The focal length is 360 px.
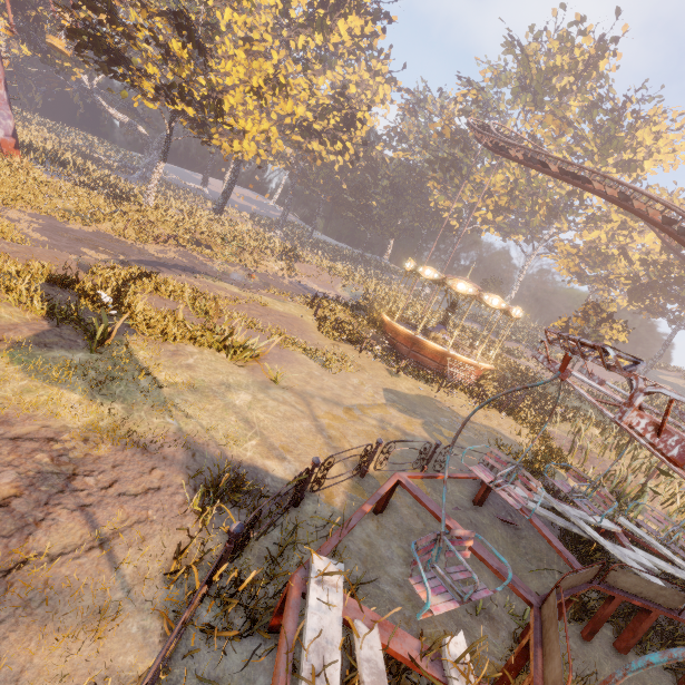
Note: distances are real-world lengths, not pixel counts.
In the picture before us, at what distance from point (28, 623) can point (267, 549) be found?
227cm

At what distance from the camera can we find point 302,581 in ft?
12.2

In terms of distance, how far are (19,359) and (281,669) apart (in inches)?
263

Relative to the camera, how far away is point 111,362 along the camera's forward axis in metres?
7.37

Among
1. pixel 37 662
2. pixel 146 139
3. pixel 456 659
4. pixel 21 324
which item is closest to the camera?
pixel 37 662

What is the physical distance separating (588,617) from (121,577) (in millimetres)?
7775

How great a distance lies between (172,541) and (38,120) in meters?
102

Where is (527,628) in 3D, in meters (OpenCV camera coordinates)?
(2.78, 4.31, 5.38)

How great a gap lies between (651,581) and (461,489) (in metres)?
3.67

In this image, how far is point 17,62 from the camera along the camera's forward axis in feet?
196

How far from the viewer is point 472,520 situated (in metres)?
7.99

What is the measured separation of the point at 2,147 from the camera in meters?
23.6

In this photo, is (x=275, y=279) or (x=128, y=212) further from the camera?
(x=275, y=279)

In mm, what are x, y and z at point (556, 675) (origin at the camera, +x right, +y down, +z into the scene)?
(2138, 3333, 3575)

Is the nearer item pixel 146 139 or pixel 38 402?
pixel 38 402

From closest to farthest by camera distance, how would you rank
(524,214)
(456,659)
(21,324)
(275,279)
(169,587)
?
(456,659) < (169,587) < (21,324) < (275,279) < (524,214)

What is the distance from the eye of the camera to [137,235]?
21757 mm

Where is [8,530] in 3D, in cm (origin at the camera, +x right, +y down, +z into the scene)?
(-343, 194, 367)

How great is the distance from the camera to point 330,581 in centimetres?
374

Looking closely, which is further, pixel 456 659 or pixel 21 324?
pixel 21 324

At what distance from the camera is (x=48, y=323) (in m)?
7.79

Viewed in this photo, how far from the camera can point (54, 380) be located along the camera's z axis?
20.3 ft

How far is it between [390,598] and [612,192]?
24054mm
